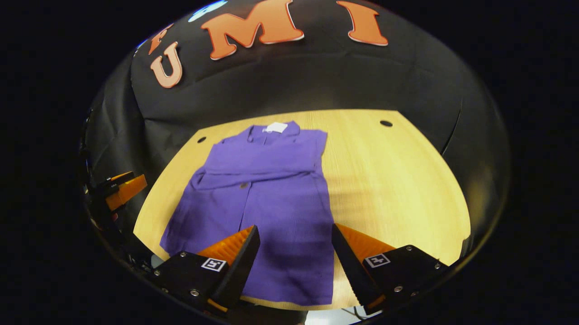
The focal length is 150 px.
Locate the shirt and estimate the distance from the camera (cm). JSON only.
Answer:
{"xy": [262, 190], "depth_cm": 30.9}

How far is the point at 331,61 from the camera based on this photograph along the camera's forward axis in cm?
36.1

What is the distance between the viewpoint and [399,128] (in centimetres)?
42.4

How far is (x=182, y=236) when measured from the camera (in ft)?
0.74

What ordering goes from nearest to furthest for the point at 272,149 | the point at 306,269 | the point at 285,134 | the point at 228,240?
1. the point at 228,240
2. the point at 306,269
3. the point at 272,149
4. the point at 285,134

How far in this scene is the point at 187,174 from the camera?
40.7 cm

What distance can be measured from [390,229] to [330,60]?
0.58 metres

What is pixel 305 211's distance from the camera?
0.26 m

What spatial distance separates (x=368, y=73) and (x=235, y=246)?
649 millimetres

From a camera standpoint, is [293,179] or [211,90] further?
[211,90]

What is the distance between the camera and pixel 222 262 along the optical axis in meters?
0.07

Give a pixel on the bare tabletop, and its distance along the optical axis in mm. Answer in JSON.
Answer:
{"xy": [393, 180], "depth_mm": 275}

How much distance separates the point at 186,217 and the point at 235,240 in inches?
10.42

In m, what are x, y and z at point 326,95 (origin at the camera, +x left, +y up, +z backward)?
(-0.148, 0.327, -0.513)

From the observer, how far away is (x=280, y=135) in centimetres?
47.6

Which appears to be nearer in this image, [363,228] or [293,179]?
[363,228]

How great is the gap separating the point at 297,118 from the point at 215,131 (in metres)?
0.41

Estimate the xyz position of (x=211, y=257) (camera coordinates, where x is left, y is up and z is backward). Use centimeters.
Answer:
(6.0, -7.9, -7.6)

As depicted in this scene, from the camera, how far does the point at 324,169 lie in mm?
338
